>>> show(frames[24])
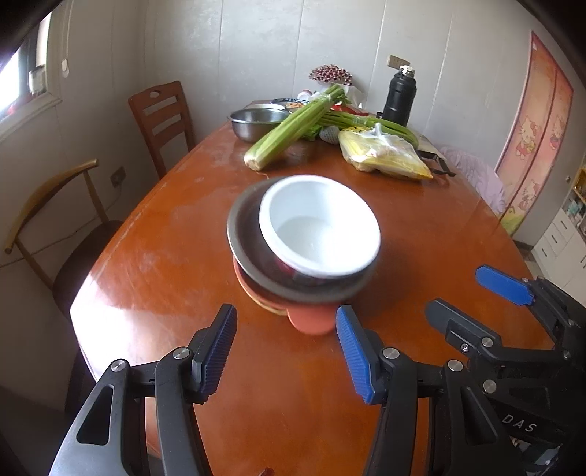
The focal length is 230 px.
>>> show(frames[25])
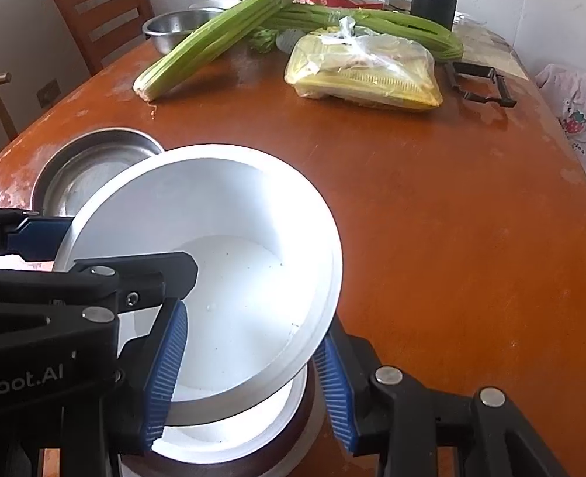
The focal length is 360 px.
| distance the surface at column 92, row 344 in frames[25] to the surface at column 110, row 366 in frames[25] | 0.008 metres |
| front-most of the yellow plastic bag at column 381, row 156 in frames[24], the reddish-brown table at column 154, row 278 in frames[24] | the reddish-brown table |
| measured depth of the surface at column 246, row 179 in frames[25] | 0.144 metres |
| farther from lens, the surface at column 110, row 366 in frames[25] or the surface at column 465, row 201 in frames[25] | the surface at column 465, row 201 in frames[25] |
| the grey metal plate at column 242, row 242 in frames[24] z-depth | 0.187 metres |
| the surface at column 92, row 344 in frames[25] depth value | 0.061 metres |
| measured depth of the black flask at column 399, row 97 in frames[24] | 0.587 metres |
